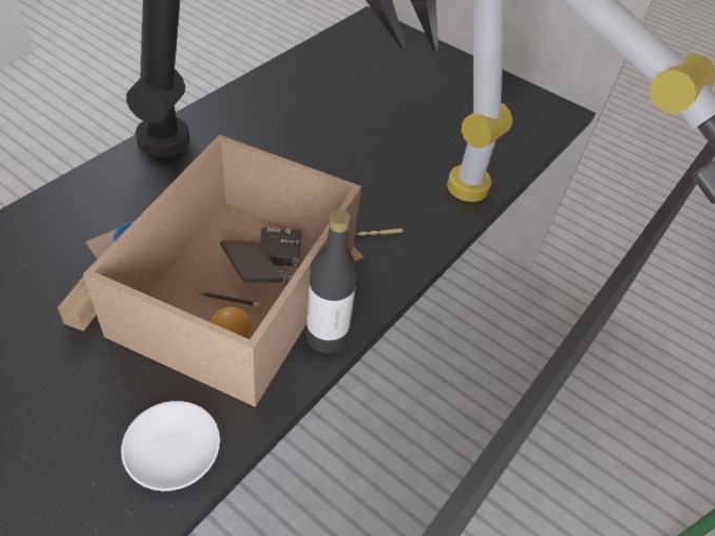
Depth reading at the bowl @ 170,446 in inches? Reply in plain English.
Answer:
Seen from the camera, the bowl @ 170,446 lies at a depth of 39.8 in.
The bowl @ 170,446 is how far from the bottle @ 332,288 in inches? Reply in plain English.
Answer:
A straight line from the bottle @ 332,288 to the bowl @ 170,446 would be 13.8 in long.
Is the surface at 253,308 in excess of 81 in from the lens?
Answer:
no
